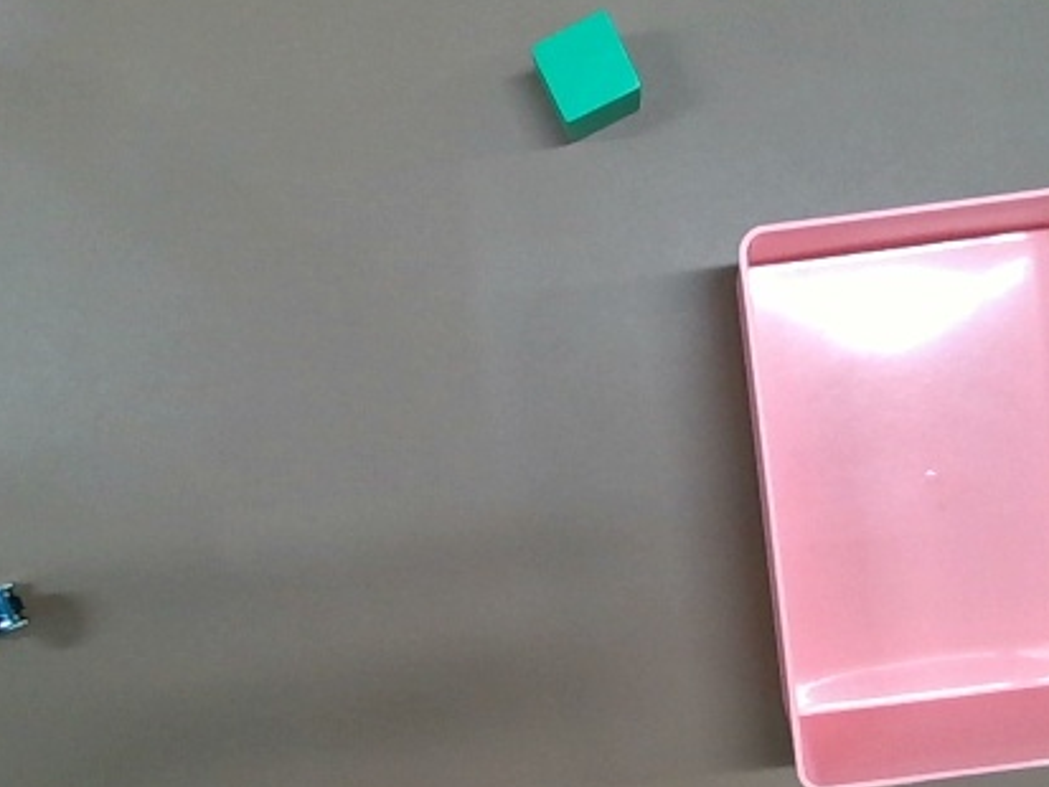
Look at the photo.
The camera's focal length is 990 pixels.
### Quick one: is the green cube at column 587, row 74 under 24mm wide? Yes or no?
No.

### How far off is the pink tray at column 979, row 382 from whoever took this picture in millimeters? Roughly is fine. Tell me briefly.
From the lens, the pink tray at column 979, row 382 is about 629mm away.

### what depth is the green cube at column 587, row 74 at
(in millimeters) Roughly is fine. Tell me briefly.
The green cube at column 587, row 74 appears at a camera distance of 566mm.

